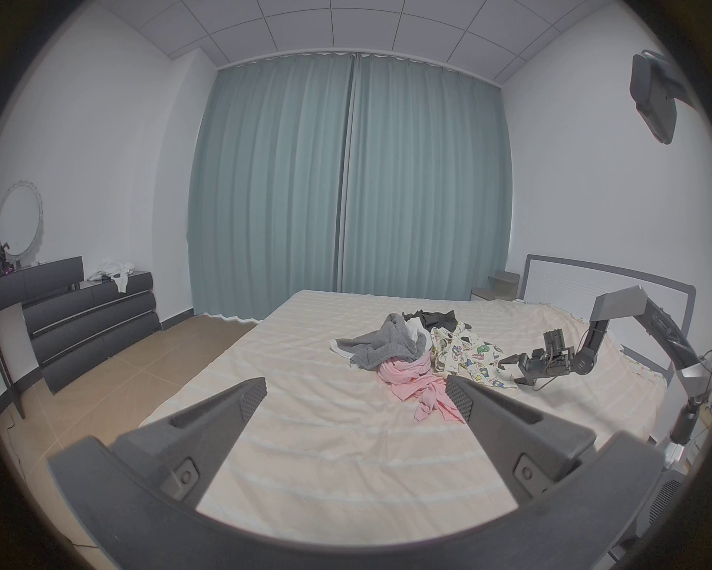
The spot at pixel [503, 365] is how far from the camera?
The depth is 21.8 in.
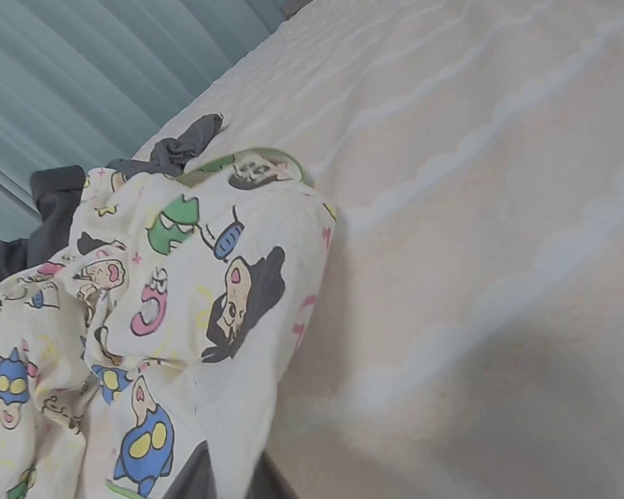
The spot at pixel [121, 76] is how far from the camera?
The depth is 35.2 in.
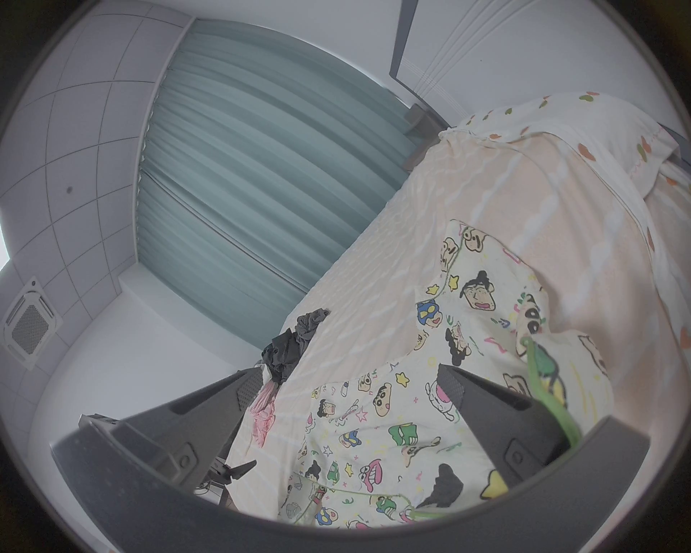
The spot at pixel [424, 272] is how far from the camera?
The depth is 13.9 in.
